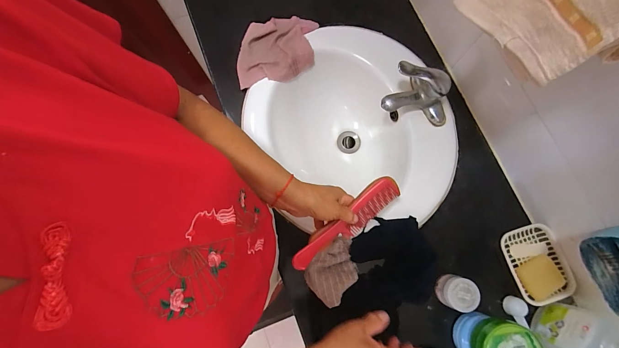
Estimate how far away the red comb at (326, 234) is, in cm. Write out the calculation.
Opposite edges: (296, 269), (395, 181)
Actual span ~ 21.7 cm
Span in the image = sqrt((395 - 296)**2 + (269 - 181)**2) = 132 px
Focal length ~ 280 px
Distance = focal length * actual span / span in the image = 280 * 21.7 / 132 = 46.0 cm
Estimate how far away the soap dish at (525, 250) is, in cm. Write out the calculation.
Opposite edges: (518, 228), (555, 302)
Actual span ~ 16.0 cm
Span in the image = sqrt((555 - 518)**2 + (302 - 228)**2) = 83 px
Distance = focal length * actual span / span in the image = 280 * 16.0 / 83 = 54.0 cm
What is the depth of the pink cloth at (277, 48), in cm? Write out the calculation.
Opposite edges: (238, 54), (314, 53)
Actual span ~ 17.7 cm
Span in the image = sqrt((314 - 238)**2 + (54 - 53)**2) = 76 px
Distance = focal length * actual span / span in the image = 280 * 17.7 / 76 = 65.2 cm
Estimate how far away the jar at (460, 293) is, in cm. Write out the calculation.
Opposite edges: (435, 293), (480, 293)
Actual span ~ 8.4 cm
Span in the image = 480 - 435 = 45 px
Distance = focal length * actual span / span in the image = 280 * 8.4 / 45 = 52.3 cm
